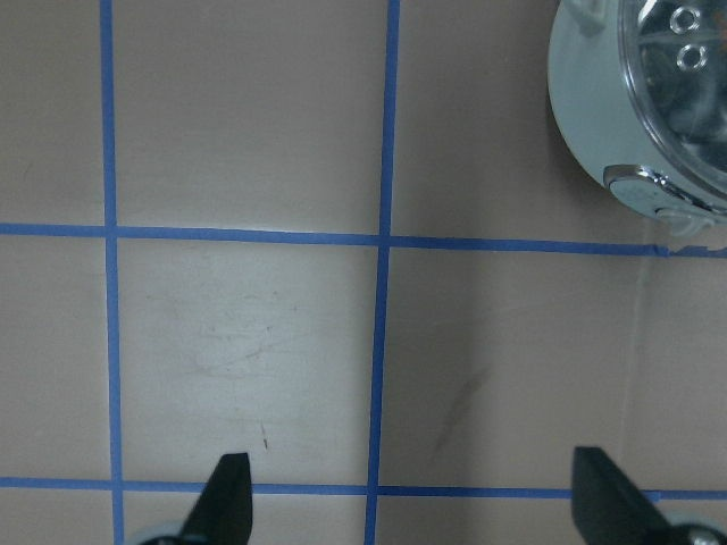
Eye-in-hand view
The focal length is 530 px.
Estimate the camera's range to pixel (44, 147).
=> 17.7 inches.
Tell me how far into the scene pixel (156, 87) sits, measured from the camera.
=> 17.6 inches.
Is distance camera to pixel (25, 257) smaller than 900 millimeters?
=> Yep.
